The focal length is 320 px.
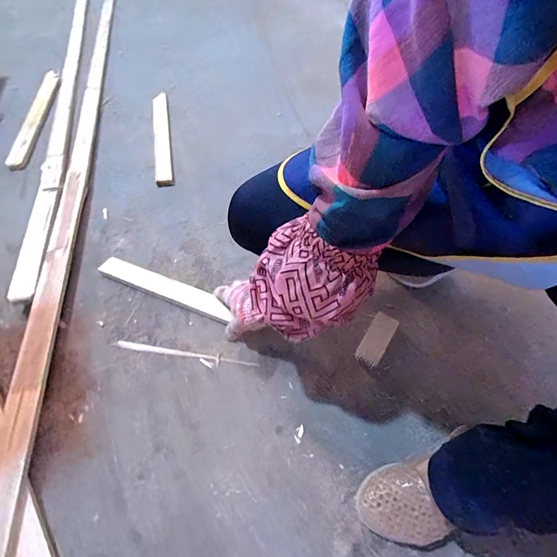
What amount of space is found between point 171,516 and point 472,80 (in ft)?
1.720

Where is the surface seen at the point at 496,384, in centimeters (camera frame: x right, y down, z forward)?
(36.0, 17.5, 54.0)

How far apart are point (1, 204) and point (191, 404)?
2.157 ft

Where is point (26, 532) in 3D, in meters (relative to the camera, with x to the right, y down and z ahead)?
(-0.294, 0.295, 0.386)

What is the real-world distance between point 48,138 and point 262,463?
0.935m

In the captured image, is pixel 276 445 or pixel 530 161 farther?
pixel 276 445

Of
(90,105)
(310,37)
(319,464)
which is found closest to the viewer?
(319,464)

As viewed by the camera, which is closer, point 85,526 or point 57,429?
point 85,526

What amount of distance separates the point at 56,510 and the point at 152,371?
194mm

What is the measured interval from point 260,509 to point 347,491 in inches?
4.58

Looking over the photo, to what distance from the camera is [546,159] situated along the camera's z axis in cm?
18.8

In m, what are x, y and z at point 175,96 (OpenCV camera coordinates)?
(-0.334, -0.591, 1.039)

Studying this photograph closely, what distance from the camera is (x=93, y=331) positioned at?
1.836ft

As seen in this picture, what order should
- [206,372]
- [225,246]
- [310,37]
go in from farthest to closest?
[310,37]
[225,246]
[206,372]

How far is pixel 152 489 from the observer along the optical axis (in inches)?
16.96

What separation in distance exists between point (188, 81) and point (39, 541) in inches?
47.24

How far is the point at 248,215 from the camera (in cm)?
46.6

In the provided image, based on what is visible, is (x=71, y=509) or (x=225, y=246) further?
(x=225, y=246)

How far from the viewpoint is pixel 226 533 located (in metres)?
0.409

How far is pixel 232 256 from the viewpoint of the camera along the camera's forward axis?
677mm

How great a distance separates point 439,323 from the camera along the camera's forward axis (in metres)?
0.609

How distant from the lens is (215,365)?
532 millimetres

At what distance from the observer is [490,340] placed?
1.929ft
